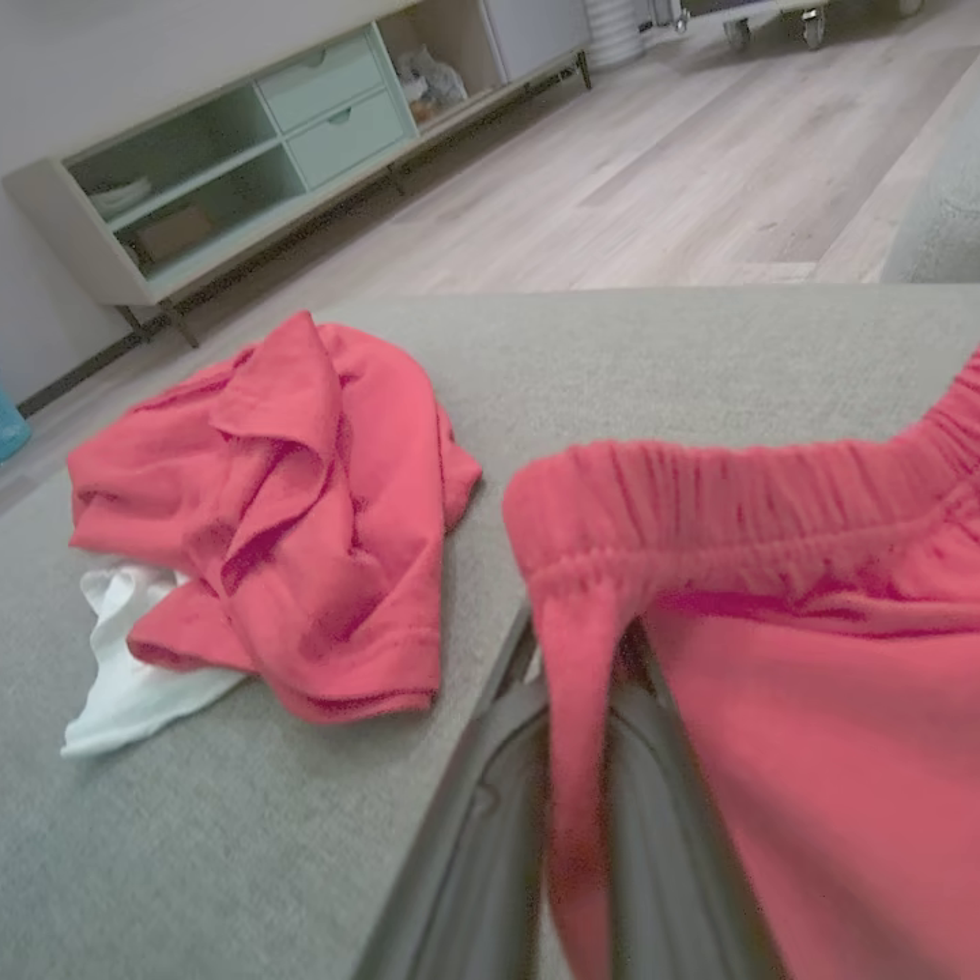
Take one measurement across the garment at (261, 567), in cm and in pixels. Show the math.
Actual size ≈ 12.5 cm
Edges: (130, 642), (465, 452)
Size in the image = sqrt((465 - 130)^2 + (642 - 452)^2) = 385 px
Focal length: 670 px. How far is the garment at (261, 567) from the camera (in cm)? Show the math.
Depth = focal length * actual size / size in the image = 670 * 12.5 / 385 = 21.8 cm
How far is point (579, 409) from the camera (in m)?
0.261
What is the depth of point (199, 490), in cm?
25.3
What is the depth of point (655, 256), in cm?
127.7
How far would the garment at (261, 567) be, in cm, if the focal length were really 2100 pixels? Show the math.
Depth = focal length * actual size / size in the image = 2100 * 12.5 / 385 = 68.2 cm
